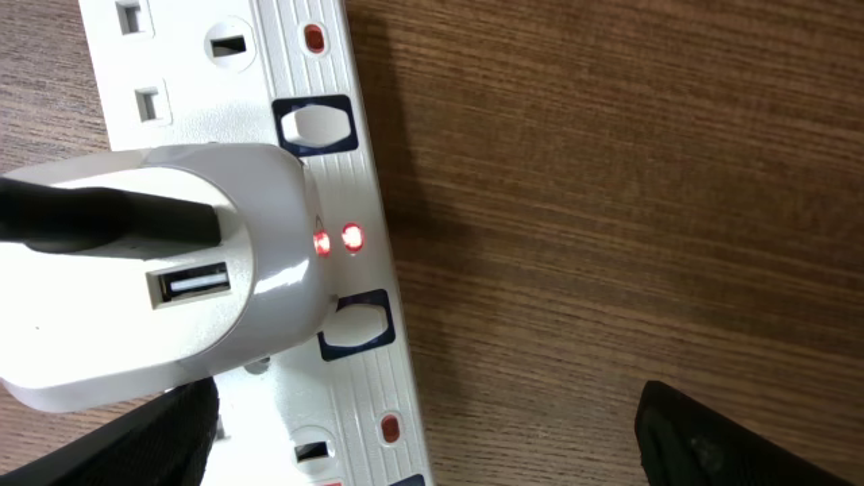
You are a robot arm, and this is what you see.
How far am I from the red light at column 353, row 234, measured at the fingertips? Reply in plain English. Close to 4.7 centimeters.
Lateral offset, tool tip to the white adapter at column 124, row 328? Reply in plain English. 5.5 centimeters left.
To get the white adapter at column 124, row 328 straight ahead of the gripper, up or down in its camera view? Reply in plain English. Go up to aim at the white adapter at column 124, row 328.
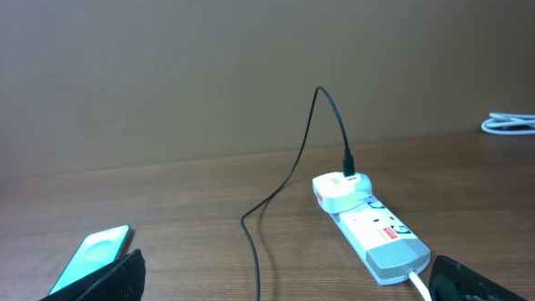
How far am I from the phone, measured at the fingertips? Reply in plain English. Close to 42.0 centimeters.
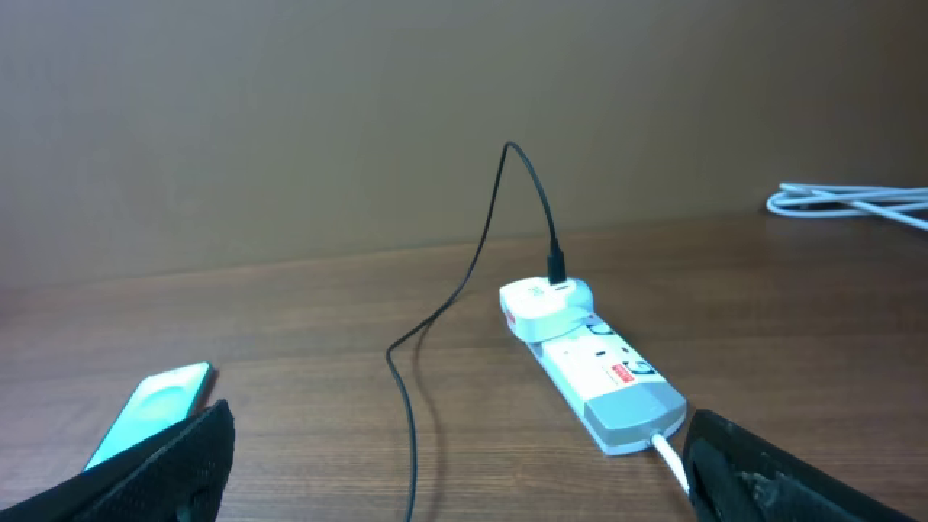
How far am I from the phone, measured at the fingertips? Reply in plain English. Close to 42.3 centimeters.
